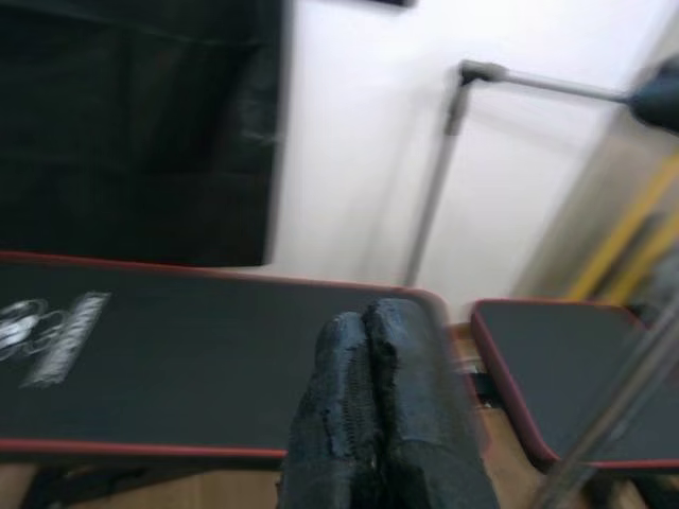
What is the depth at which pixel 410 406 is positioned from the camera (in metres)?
0.06

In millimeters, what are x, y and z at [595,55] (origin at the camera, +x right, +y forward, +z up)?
(484, 831, 389)

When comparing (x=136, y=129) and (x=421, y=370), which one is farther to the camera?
(x=136, y=129)

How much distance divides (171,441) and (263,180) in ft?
1.48

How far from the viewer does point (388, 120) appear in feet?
2.63

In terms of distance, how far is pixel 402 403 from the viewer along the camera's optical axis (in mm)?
64

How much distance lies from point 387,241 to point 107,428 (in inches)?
26.33

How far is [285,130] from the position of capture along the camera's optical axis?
2.405 ft

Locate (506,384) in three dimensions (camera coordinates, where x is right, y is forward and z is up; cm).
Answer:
(22.4, 60.0, -18.2)

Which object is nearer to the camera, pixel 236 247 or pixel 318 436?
pixel 318 436

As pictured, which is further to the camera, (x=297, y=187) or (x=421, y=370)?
(x=297, y=187)

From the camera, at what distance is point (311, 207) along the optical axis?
33.81 inches

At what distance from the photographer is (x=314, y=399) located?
2.73 inches

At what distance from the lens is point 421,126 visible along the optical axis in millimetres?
827

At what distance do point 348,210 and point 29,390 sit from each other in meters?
0.61

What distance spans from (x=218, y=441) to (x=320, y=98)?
0.56 metres

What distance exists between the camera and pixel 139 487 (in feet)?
2.63

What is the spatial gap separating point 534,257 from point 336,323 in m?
1.19

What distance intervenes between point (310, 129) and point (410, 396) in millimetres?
746

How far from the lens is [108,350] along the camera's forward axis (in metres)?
0.51

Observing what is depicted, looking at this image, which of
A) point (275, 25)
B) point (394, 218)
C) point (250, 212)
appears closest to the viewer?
point (275, 25)

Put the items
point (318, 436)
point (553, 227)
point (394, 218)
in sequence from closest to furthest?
point (318, 436), point (394, 218), point (553, 227)

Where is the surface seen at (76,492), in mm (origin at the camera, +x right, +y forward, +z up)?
(-486, 764, -427)
